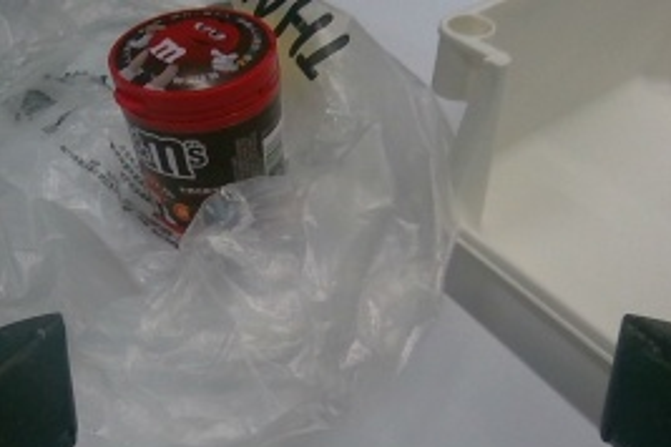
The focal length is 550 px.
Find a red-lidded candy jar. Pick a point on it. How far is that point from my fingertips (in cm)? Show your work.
Where the fingertips would meet: pixel (331, 332), depth ≈ 11.2 cm
Red-lidded candy jar: pixel (197, 106), depth ≈ 19.2 cm
Forward = object depth − fingertip depth = 19.2 − 11.2 = 8.0 cm
Right of the fingertips ≈ -4.1 cm
Down from the fingertips ≈ -7.5 cm
Total distance = √(forward² + right² + down²) = √(8.0² + (-4.1)² + (-7.5)²) = 11.7 cm
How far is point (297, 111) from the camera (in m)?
0.25
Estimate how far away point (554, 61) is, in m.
0.24
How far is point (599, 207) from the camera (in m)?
0.24
